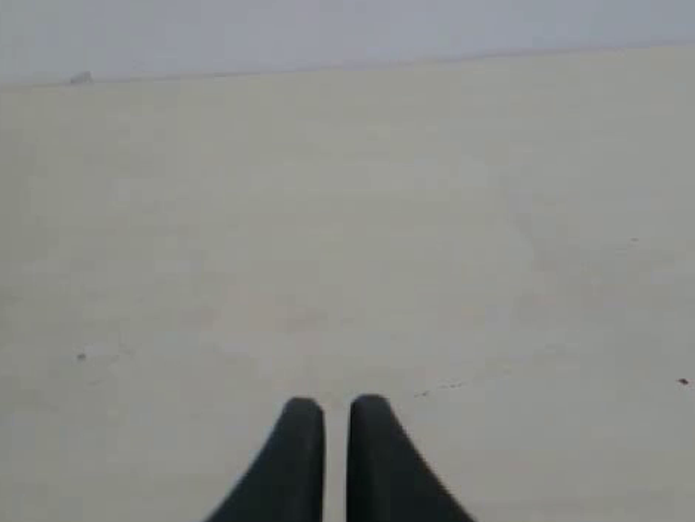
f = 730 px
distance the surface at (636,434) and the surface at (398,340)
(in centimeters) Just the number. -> 12.2
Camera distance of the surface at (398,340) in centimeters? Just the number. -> 38.8
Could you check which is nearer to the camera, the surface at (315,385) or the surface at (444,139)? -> surface at (315,385)
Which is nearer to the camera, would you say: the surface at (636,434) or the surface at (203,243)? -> surface at (636,434)
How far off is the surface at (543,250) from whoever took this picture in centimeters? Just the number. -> 44.6
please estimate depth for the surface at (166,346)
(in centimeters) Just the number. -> 39.1
